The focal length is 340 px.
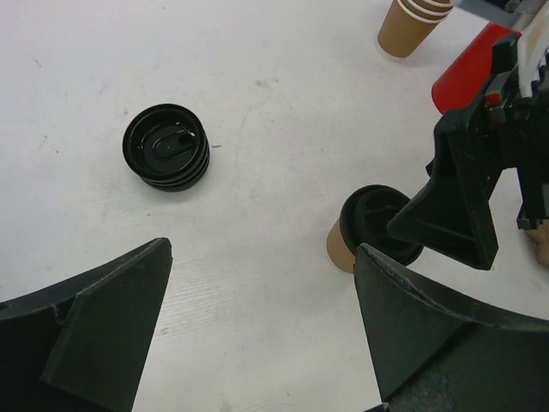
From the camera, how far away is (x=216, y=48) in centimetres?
50.4

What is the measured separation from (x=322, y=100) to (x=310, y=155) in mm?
101

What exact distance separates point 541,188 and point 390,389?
15.6 centimetres

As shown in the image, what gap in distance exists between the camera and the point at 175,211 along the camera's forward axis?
0.397 meters

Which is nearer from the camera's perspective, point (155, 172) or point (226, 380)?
point (226, 380)

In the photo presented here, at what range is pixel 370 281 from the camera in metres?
0.125

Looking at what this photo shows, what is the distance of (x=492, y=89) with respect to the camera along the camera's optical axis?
0.172 m

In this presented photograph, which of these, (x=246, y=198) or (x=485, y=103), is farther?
(x=246, y=198)

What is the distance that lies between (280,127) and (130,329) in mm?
399

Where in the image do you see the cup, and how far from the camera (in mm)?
(365, 233), 316 mm

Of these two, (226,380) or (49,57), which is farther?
(49,57)

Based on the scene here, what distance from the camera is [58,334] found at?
73 millimetres

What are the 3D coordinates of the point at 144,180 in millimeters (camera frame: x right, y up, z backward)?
(-140, 32, -368)

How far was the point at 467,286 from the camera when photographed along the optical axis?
43.6 centimetres

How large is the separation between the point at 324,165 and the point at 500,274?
11.07 inches

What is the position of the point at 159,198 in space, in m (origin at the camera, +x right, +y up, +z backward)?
(-0.134, 0.013, -0.399)

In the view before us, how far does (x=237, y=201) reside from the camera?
417 millimetres

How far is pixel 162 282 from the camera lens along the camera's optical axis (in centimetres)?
14.1
